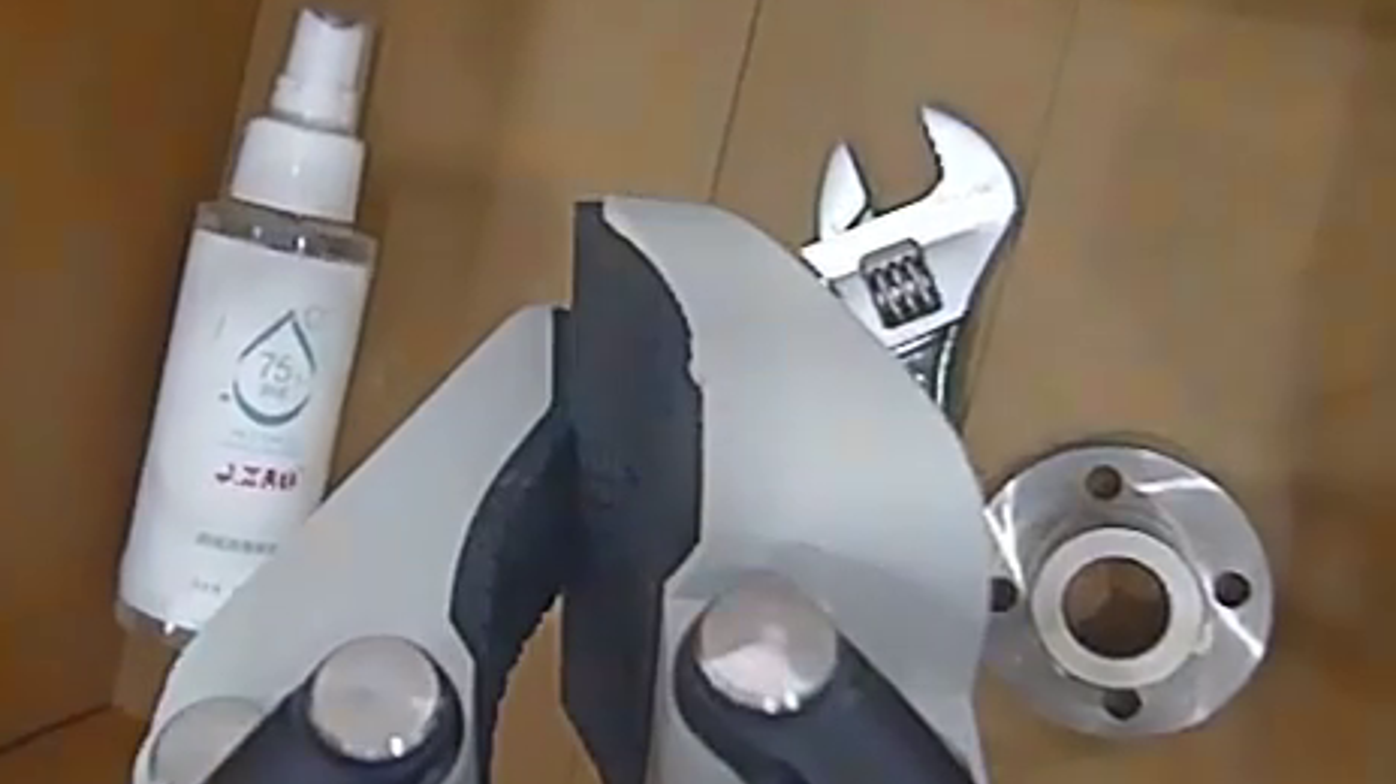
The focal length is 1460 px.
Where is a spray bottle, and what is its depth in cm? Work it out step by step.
Position in the image: (260, 354)
Endpoints: (178, 307), (355, 345)
Size in pixels = sqrt((355 - 178)^2 + (345 - 307)^2) = 181 px
True size: about 3.6 cm
Depth = focal length * true size / size in pixels = 1460 * 3.6 / 181 = 29.0 cm
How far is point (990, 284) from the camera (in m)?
0.29
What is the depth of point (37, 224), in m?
0.28
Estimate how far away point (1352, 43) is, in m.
0.27
